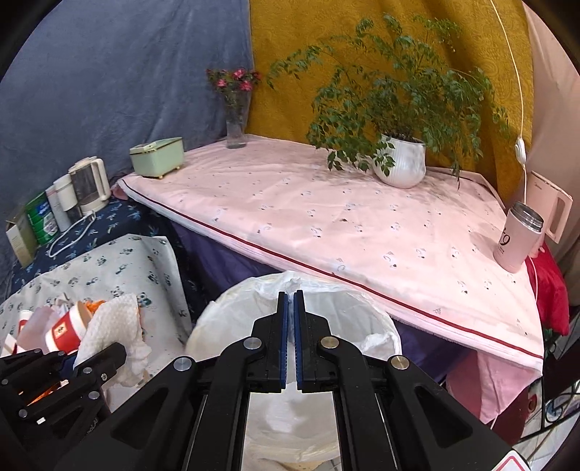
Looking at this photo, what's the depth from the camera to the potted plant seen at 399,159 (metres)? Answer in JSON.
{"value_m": 0.505}
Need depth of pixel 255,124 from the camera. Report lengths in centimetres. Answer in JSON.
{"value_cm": 104.1}
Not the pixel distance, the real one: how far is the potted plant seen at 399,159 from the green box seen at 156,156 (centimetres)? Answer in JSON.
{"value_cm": 73.2}
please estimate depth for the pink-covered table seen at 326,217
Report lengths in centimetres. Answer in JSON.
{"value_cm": 42.1}
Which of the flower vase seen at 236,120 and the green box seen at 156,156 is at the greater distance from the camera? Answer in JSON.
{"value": "flower vase"}
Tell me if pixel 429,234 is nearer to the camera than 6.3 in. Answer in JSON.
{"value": false}
